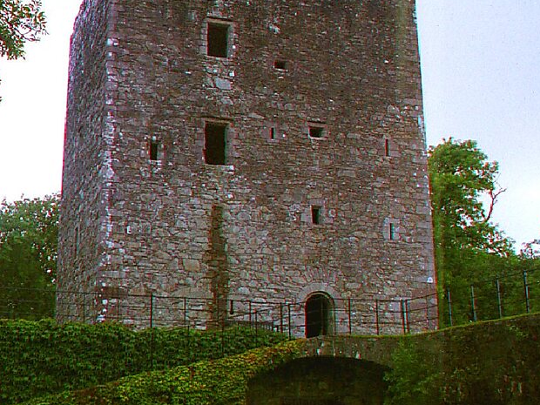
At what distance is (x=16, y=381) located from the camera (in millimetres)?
15777

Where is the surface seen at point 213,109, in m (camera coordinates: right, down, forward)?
(-1.42, -2.36, 20.75)

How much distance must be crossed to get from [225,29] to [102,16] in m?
3.23

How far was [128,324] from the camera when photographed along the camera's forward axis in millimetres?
18325

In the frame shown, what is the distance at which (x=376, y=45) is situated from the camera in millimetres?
23047

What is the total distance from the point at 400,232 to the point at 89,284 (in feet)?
26.8

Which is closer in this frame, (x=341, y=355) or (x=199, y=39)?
(x=341, y=355)

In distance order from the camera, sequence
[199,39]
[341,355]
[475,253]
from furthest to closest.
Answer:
[475,253]
[199,39]
[341,355]

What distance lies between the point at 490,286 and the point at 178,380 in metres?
22.1

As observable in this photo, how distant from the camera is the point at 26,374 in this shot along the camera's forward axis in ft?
52.2

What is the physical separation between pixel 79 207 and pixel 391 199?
824cm

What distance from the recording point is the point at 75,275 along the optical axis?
69.3 ft

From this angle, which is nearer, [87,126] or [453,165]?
[87,126]

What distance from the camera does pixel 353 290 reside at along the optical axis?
20805 millimetres

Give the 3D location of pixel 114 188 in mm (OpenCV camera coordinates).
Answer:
(-3646, -326, 19133)

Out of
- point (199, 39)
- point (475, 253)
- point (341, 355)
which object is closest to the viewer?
point (341, 355)

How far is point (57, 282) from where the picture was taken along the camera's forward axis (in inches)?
910

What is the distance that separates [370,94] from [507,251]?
17.3m

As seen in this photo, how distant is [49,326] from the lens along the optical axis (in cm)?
1645

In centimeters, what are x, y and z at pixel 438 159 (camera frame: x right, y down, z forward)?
(731, -187, 3626)

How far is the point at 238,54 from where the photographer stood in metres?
21.4

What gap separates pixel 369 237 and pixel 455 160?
1592 cm

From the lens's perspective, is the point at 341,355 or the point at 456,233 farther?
the point at 456,233
